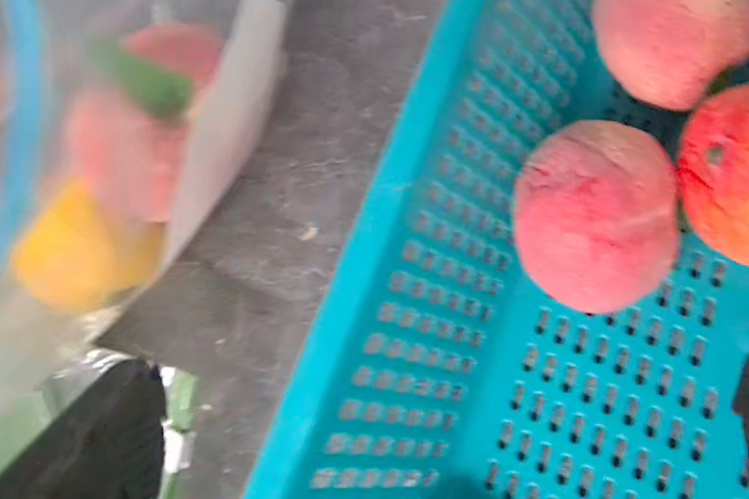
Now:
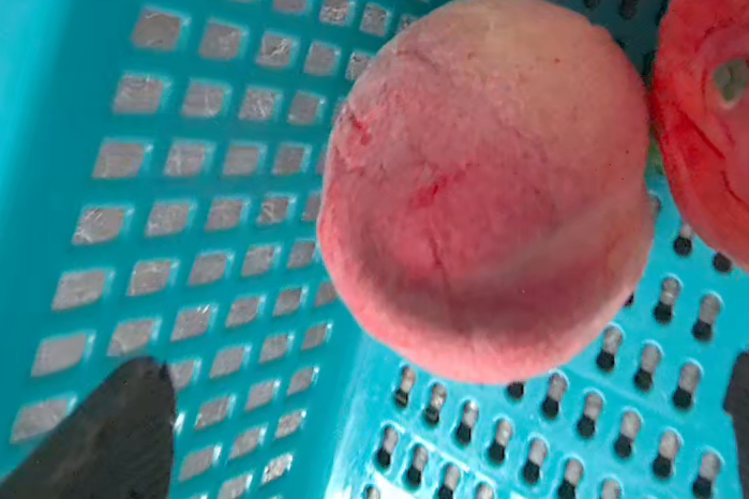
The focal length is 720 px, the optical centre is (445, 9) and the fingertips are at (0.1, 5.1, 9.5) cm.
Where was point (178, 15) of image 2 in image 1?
[471, 106]
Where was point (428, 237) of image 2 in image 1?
[583, 205]
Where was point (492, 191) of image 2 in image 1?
[612, 190]
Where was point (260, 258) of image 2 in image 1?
[476, 243]
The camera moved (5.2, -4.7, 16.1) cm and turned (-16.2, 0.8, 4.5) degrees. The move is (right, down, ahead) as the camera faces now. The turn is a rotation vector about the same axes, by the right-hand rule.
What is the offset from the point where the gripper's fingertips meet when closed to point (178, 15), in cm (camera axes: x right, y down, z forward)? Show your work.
In image 1: (471, 106)
Lens distortion: small
With the camera's turn undone = (471, 106) rotated by (16.2, -0.8, -4.5) degrees = (460, -101)
Disparity in x = 460 - 178 = 282 px
Pixels from centre = 460 - 445 = 15 px
Depth = (focal length * move right - pixels from centre * move ahead) / disparity = (720 * 5.2 - 15 * 16.1) / 282 = (3744 - 241.5) / 282 = 3502.5 / 282 = 12.4 cm
Right of the camera = (x - centre x) * depth / focal length = (178 - 445) * 12.4 / 720 = -4.6 cm
Down from the camera = (y - centre y) * depth / focal length = (15 - 9) * 12.4 / 720 = 0.1 cm
Offset = (right, down, depth) - fingertips = (-4.6, 0.1, 12.4) - (0.1, 5.1, 9.5) = (-4.7, -5.0, 2.9) cm
Between the fingers? no
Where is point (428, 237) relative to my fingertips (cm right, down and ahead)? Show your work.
In image 1: (583, 205)
Lens distortion: small
With the camera's turn undone = (583, 205) rotated by (16.2, -0.8, -4.5) degrees = (575, -14)
Disparity in y = -14 - 237 = -251 px
Pixels from centre = -14 - 9 = -23 px
Depth = (focal length * move down - pixels from centre * move ahead) / disparity = (720 * (-4.7) - (-23) * 16.1) / (-251) = (-3384 - (-370.3)) / (-251) = -3013.7 / (-251) = 12.0 cm
Right of the camera: about -0.3 cm
Down from the camera: about 3.5 cm
Offset = (right, down, depth) - fingertips = (-0.3, 3.5, 12.0) - (0.1, 5.1, 9.5) = (-0.4, -1.6, 2.5) cm
Between the fingers? no
